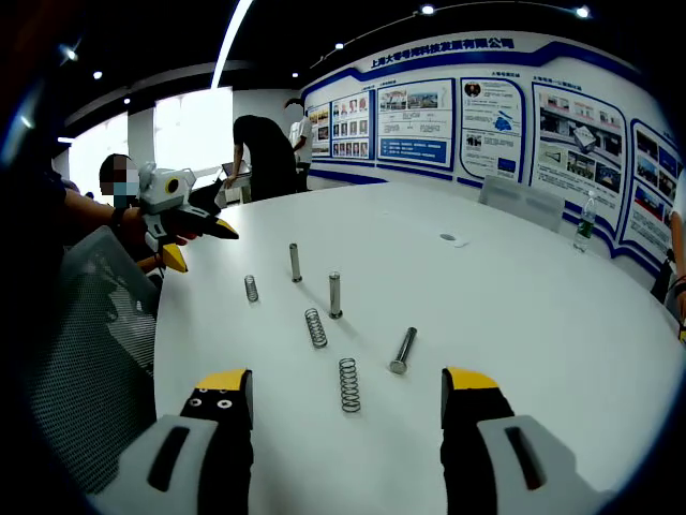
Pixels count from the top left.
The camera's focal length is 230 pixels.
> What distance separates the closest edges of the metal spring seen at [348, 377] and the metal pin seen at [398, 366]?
31 mm.
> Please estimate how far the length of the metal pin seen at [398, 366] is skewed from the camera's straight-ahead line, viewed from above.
32°.
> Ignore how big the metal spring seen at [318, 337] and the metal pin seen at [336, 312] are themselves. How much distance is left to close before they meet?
13 mm.
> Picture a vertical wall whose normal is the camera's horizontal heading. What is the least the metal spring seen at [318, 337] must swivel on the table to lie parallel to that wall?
72°.
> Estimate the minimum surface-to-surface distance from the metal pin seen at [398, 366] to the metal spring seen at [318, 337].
70 mm.
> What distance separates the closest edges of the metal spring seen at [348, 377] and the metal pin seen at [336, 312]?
65 mm.
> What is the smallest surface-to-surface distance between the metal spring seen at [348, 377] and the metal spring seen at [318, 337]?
29 mm.
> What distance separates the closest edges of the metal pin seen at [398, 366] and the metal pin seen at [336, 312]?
80 mm.
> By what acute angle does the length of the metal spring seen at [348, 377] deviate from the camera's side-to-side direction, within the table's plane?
86°.
